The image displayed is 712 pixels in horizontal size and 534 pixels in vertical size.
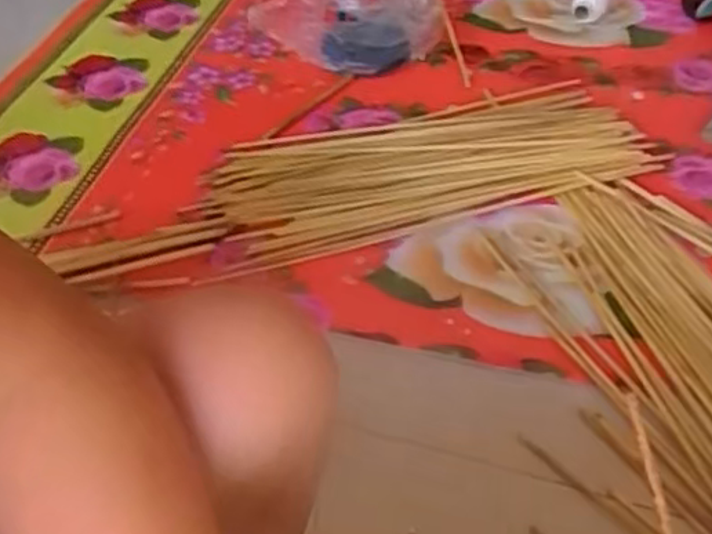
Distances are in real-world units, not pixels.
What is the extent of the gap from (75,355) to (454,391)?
0.664 meters

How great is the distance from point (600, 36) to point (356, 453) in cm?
101.9

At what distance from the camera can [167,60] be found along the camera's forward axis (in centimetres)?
147.3

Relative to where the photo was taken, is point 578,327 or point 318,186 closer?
point 578,327

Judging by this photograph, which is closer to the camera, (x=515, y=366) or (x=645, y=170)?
(x=515, y=366)

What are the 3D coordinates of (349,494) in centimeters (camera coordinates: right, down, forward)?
(-0.6, 23.7, 84.8)

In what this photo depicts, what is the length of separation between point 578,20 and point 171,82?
76.3cm

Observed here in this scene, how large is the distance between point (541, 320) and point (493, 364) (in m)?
0.095

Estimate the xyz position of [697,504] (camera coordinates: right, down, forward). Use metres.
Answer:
(0.352, 0.245, 0.829)

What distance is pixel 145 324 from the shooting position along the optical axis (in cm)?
37.6

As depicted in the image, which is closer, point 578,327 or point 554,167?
point 578,327

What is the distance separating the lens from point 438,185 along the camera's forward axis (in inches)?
46.16

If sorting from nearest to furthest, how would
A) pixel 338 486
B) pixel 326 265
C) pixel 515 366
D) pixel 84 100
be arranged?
pixel 338 486 < pixel 515 366 < pixel 326 265 < pixel 84 100

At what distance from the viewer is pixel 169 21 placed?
1.517 meters

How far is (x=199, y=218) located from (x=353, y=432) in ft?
1.380

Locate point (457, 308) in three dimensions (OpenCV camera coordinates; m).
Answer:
(0.128, 0.052, 1.022)

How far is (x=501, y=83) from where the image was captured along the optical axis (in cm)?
136.7

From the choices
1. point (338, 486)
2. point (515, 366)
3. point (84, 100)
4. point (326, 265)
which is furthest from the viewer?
point (84, 100)

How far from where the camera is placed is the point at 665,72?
4.563 ft

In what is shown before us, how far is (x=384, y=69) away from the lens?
1392 mm

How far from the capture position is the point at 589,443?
0.887 meters

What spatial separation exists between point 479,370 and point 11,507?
70.7 cm

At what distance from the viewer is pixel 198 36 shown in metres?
1.498
